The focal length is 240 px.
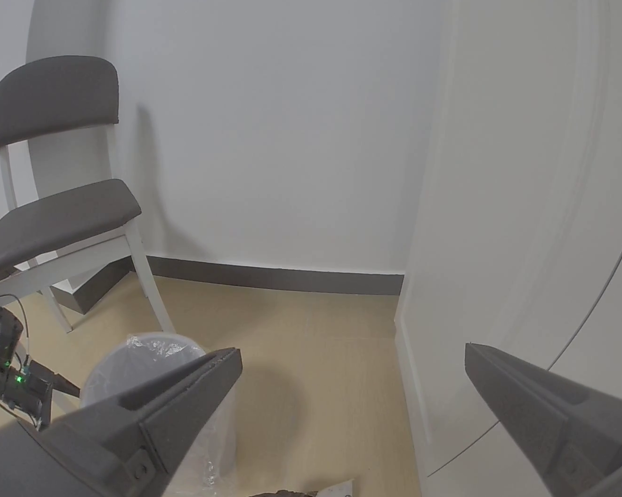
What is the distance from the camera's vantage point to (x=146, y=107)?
0.627m

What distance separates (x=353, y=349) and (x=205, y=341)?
0.426 metres

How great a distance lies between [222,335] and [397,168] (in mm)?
706

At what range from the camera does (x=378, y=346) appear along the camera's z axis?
66.0 cm

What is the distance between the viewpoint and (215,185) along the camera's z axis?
2.386ft

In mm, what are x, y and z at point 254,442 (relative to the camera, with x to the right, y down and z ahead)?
(-131, 410, 443)

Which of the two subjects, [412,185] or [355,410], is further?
[412,185]

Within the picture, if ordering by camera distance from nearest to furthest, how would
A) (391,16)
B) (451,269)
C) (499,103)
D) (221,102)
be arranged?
(499,103), (451,269), (391,16), (221,102)

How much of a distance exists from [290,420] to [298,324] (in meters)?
0.297

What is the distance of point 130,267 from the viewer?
93.1 centimetres

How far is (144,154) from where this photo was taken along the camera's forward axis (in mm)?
704

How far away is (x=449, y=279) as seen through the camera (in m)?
0.316

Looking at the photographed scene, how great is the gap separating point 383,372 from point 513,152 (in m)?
0.590

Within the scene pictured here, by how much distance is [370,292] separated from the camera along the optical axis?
2.773 ft

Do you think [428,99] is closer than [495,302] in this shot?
No

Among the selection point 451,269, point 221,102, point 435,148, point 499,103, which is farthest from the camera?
point 221,102

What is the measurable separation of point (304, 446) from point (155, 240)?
83.6 cm

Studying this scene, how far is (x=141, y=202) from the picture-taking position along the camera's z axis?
0.791m

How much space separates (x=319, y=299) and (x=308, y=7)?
2.891 ft

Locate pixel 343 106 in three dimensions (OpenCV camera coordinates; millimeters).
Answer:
(78, -370, 571)

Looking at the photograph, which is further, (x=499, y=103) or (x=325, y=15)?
(x=325, y=15)

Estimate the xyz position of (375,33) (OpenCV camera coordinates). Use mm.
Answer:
(144, -539, 460)

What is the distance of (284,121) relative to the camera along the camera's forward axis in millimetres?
611
